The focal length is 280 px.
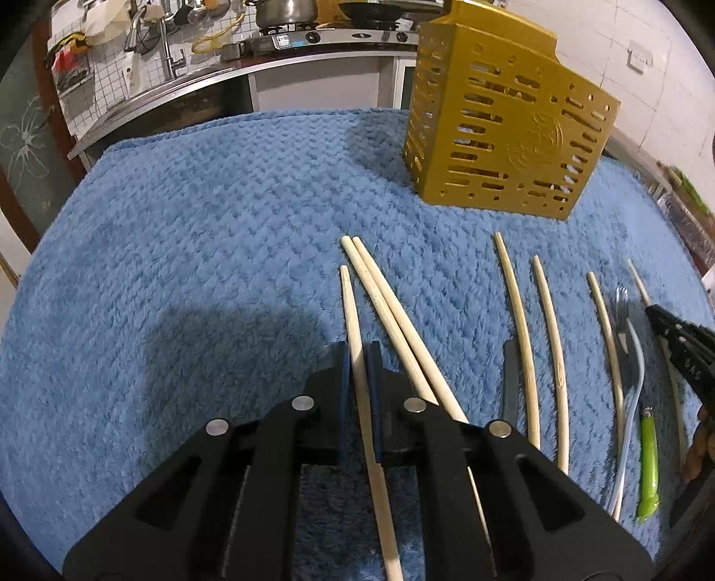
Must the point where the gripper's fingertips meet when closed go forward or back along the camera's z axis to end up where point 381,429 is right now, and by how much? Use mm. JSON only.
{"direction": "back", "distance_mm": 58}

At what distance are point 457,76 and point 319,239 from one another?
127mm

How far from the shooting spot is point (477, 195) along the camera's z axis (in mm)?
181

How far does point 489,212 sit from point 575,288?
0.09m

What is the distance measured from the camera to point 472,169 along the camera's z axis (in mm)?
164

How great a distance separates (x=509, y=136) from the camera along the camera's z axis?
0.14 metres

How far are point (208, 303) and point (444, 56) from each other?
0.624ft

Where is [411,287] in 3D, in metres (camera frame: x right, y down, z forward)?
(0.029, 0.001, 0.146)

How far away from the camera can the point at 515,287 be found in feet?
0.47

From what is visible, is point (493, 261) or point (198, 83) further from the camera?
point (198, 83)

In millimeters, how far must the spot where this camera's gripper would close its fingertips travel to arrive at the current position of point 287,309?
42

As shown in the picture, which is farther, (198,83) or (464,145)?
(198,83)

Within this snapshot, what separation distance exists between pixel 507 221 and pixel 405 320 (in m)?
0.12

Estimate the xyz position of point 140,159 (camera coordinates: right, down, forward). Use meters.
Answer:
(-0.270, -0.156, 0.238)

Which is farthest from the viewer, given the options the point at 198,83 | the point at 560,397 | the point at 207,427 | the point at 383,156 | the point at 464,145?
the point at 198,83

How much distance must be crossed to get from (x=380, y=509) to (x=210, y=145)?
33.6 centimetres

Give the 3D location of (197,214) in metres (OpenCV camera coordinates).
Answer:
(-0.119, -0.053, 0.176)

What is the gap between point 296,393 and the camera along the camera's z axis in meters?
0.11

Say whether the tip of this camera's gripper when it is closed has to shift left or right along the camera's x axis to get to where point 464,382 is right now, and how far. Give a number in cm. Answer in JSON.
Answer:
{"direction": "right", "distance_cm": 5.0}

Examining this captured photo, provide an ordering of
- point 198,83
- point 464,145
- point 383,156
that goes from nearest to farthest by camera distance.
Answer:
point 464,145 → point 383,156 → point 198,83

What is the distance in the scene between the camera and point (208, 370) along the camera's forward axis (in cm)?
11.4

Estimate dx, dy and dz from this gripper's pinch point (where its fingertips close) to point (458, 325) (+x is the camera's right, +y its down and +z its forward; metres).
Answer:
(0.052, -0.014, 0.004)

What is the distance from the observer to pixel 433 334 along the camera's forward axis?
13.1 cm

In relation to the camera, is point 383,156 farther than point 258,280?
Yes

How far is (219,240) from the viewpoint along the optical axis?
161mm

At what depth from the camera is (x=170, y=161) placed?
8.92 inches

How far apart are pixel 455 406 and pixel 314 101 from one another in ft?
3.52
